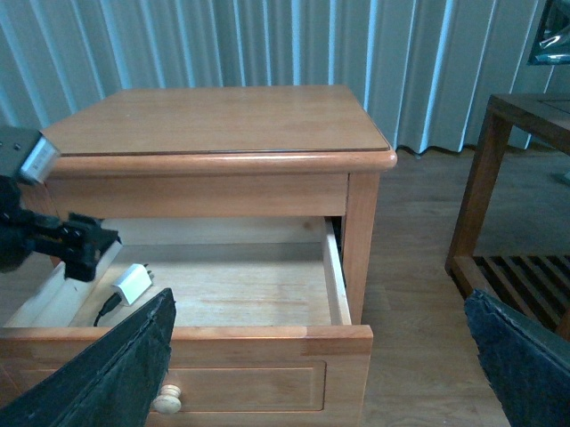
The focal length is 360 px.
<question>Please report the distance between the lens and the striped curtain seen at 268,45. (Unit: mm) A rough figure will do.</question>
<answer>about 1436 mm</answer>
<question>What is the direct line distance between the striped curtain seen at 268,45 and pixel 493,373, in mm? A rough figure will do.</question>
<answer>about 1543 mm</answer>
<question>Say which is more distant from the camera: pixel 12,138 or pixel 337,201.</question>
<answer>pixel 337,201</answer>
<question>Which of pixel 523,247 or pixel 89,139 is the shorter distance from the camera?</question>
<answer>pixel 89,139</answer>
